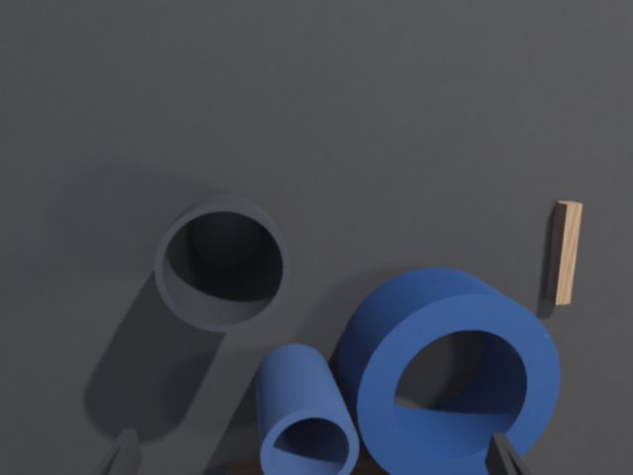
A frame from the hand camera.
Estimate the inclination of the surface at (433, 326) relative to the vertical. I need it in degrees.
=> 90
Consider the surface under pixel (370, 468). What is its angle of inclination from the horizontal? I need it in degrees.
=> 90
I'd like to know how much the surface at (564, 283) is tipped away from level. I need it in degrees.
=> 0
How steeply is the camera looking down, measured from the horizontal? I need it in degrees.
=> 74
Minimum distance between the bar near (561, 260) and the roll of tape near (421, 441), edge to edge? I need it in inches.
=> 1.1
